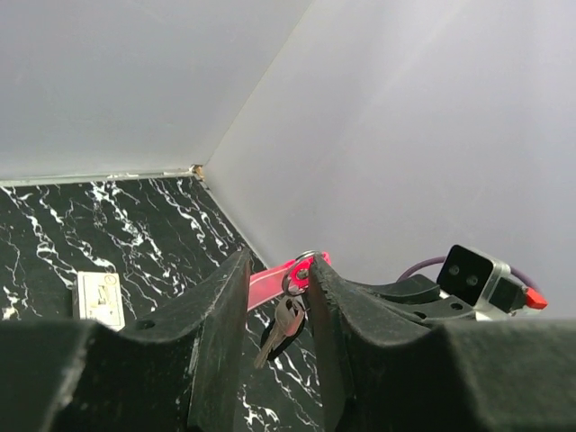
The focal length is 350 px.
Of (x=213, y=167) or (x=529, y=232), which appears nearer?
(x=529, y=232)

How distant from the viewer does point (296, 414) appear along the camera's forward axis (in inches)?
21.88

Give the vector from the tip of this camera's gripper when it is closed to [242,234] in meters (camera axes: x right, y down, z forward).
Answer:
(-0.086, 0.018, 0.655)

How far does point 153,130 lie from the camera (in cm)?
70.5

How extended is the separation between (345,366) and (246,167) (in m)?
0.79

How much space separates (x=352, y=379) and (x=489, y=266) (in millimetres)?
256

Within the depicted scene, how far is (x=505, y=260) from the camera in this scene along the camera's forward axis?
0.56 m

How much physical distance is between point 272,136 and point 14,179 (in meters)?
0.48

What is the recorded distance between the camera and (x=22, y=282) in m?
0.45

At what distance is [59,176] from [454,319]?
2.102ft

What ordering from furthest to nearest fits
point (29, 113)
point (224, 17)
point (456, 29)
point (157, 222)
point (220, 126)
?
point (220, 126) → point (157, 222) → point (224, 17) → point (456, 29) → point (29, 113)

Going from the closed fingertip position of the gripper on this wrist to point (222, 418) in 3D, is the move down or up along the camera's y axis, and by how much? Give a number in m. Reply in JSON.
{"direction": "down", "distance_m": 0.029}

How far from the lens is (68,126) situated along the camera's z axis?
57.0cm

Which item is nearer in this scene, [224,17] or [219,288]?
[219,288]

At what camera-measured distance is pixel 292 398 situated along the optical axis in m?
0.57

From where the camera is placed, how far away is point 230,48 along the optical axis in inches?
26.32

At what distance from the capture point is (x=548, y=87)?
1.645 feet

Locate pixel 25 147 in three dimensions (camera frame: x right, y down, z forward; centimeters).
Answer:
(-39.9, -11.1, 54.3)

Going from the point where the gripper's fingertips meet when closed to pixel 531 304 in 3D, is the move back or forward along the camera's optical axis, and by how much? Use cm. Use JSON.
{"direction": "forward", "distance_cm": 10.8}

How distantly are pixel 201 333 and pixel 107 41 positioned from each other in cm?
57.6

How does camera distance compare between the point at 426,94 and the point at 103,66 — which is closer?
the point at 103,66

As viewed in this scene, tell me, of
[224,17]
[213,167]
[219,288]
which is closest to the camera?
[219,288]

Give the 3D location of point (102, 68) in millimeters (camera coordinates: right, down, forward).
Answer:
(-276, -230, 538)

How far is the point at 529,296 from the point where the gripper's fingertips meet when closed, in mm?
218

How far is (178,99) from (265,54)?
20.5cm

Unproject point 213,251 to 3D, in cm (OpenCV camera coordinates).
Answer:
(-13.5, 6.6, 70.7)

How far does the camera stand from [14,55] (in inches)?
17.64
